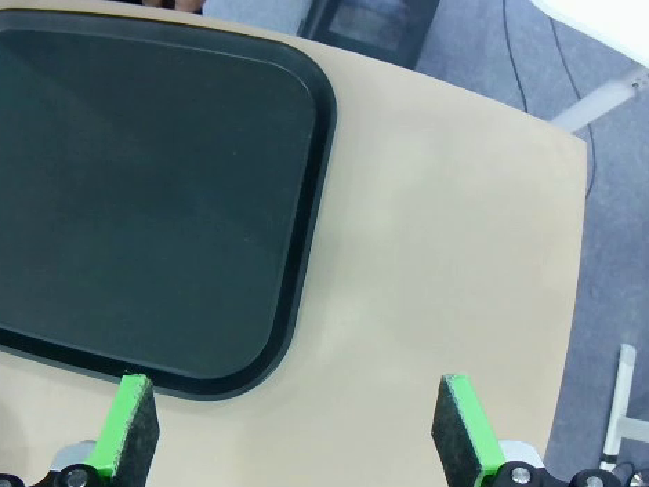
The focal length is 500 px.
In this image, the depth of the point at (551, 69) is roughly 1.462 m.
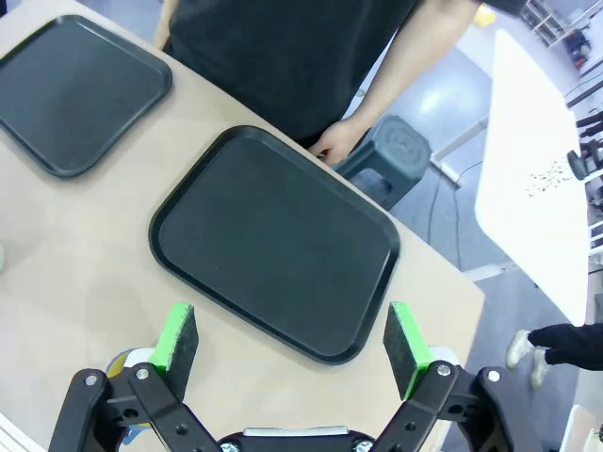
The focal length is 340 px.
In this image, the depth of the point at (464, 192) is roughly 1.978 m.
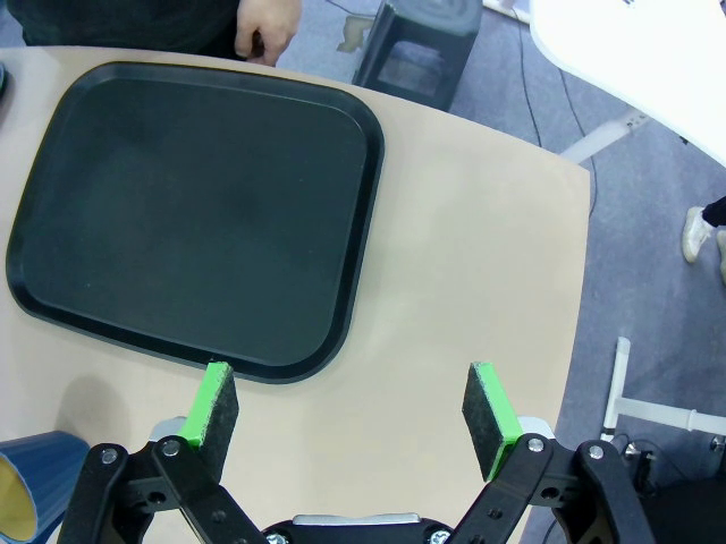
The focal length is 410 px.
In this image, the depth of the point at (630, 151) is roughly 1.419 m.
